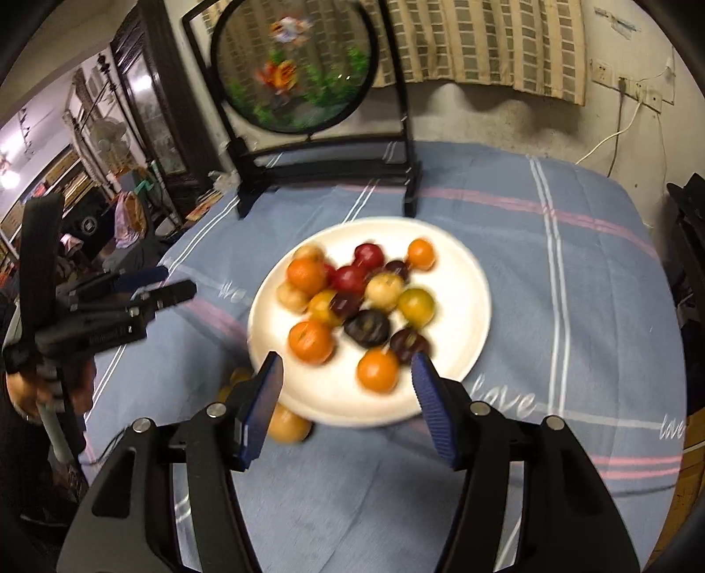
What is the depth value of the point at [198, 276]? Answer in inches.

16.5 in.

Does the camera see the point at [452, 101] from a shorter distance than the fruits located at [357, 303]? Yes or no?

No.

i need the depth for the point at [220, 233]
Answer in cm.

49.0 cm.

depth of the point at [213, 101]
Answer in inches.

14.8 in.

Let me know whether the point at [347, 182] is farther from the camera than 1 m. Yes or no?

No.

